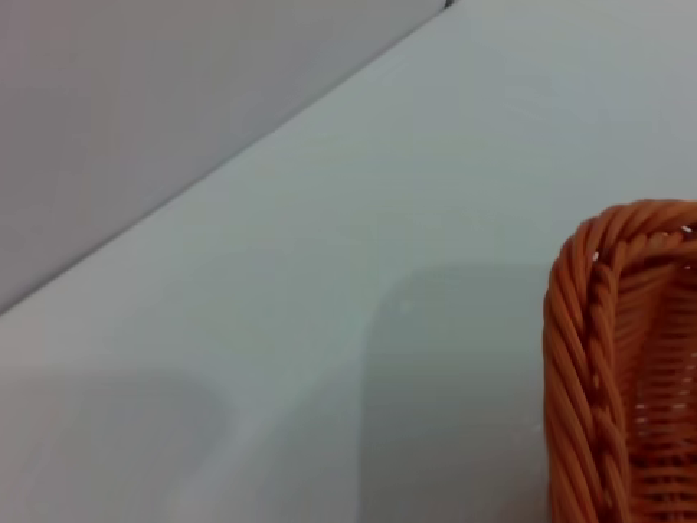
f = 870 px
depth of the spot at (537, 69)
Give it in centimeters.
35.3 cm.
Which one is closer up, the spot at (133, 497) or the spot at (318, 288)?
The spot at (133, 497).
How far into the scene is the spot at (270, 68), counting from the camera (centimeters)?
29.0 cm.
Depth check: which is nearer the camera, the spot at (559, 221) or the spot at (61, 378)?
The spot at (61, 378).
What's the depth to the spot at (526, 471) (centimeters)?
27.2 cm.
